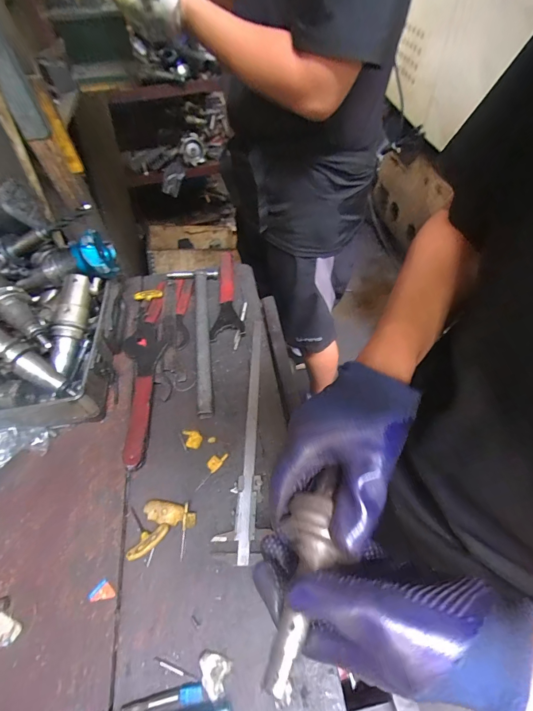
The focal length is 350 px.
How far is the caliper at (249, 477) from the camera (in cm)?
55.9
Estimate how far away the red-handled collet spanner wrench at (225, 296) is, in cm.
71.8
